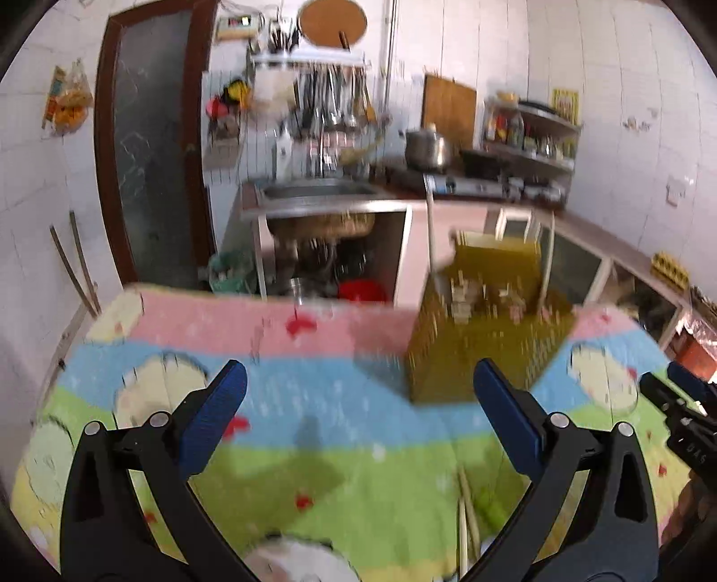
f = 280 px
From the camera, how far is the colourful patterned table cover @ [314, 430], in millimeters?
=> The estimated depth of the colourful patterned table cover @ [314, 430] from the camera is 235 mm.
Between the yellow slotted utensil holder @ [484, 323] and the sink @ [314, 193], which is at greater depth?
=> Between the sink @ [314, 193] and the yellow slotted utensil holder @ [484, 323], the one that lies farther from the camera is the sink.
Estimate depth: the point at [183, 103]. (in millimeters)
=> Measured from the camera, the point at [183, 103] is 912 mm away.
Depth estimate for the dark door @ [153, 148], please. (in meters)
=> Relative to the camera, the dark door @ [153, 148] sits at a depth of 0.964 m.
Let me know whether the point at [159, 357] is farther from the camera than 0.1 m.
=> yes
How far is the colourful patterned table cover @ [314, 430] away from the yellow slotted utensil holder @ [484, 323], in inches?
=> The distance separating the colourful patterned table cover @ [314, 430] and the yellow slotted utensil holder @ [484, 323] is roughly 7.1 in.
